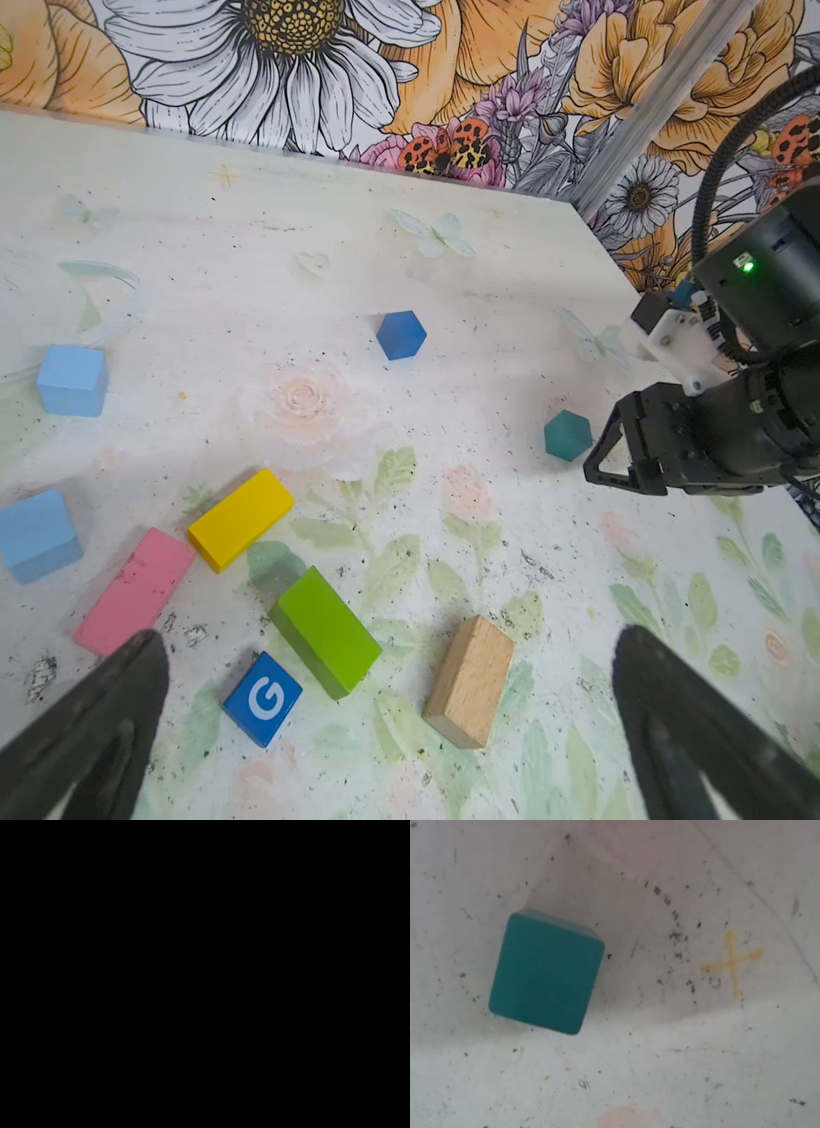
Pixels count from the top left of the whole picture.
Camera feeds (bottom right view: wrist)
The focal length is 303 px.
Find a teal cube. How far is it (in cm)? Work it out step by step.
Pixel: (545, 971)
Edges: (498, 958), (593, 984)
Span in the image = √((593 − 498)² + (984 − 958)²) = 98 px
Real span ≈ 3.0 cm
Depth = focal length × real span / span in the image = 303 × 3.0 / 98 = 9.3 cm
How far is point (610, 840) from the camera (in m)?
0.112
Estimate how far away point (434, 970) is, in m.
0.120
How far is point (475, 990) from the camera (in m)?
0.122
